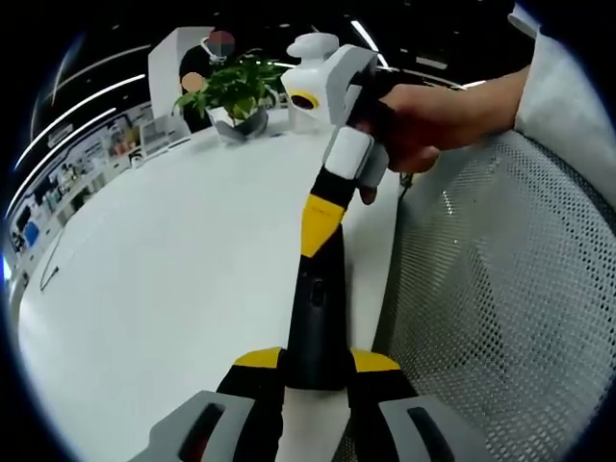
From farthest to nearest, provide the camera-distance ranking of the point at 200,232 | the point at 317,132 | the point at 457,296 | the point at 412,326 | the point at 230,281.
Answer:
the point at 317,132 → the point at 200,232 → the point at 230,281 → the point at 412,326 → the point at 457,296

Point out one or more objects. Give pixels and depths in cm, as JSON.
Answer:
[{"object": "black remote control", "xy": [316, 308], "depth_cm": 12.7}, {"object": "potted green plant", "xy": [231, 91], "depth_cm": 44.7}, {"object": "white table", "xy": [164, 269], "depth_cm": 17.4}]

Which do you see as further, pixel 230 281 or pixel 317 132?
pixel 317 132

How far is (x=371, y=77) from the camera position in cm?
9.7

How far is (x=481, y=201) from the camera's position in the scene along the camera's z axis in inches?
4.71

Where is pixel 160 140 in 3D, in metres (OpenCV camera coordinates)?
(-2.050, -1.392, 1.763)

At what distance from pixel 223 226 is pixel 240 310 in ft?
0.39

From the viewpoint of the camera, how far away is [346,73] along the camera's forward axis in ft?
0.33

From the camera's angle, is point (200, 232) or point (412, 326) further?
point (200, 232)

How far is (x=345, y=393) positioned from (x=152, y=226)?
32.2 centimetres

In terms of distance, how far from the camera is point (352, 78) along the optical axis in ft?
0.32

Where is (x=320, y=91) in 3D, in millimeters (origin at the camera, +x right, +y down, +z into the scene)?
(2, -118, 122)

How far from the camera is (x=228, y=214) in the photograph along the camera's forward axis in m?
0.24

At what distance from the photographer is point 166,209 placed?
0.27 meters

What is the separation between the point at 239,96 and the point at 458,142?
63.1cm

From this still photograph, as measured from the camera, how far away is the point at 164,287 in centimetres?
15.8

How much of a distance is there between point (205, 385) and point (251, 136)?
0.64 meters

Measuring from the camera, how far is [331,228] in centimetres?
13.7
